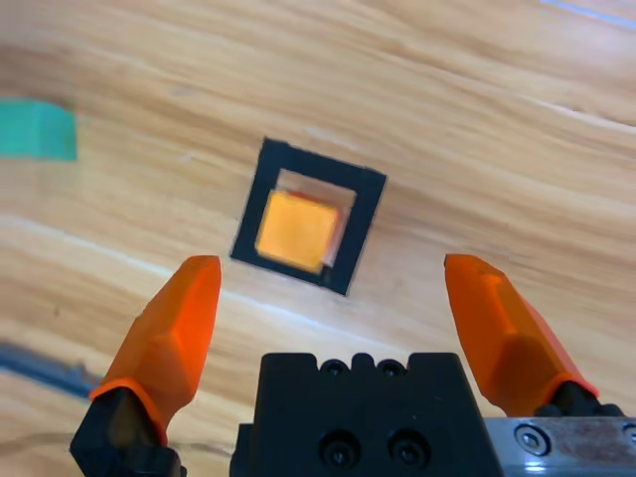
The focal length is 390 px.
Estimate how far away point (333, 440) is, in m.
0.071
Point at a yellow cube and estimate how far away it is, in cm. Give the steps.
Pixel: (296, 232)
Endpoints: (262, 218), (332, 242)
Apparent size = sqrt((332 - 262)^2 + (242 - 218)^2) = 74 px
True size: about 4.5 cm
Distance = focal length * true size / apparent size = 390 * 4.5 / 74 = 23.7 cm
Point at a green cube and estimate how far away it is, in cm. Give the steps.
Pixel: (35, 129)
Endpoints: (38, 100), (38, 158)
Apparent size = 158 - 100 = 58 px
True size: about 4.2 cm
Distance = focal length * true size / apparent size = 390 * 4.2 / 58 = 28.2 cm
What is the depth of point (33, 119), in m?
0.284
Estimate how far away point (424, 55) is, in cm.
29.3
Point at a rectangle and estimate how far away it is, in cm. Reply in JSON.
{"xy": [366, 214], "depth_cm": 30.9}
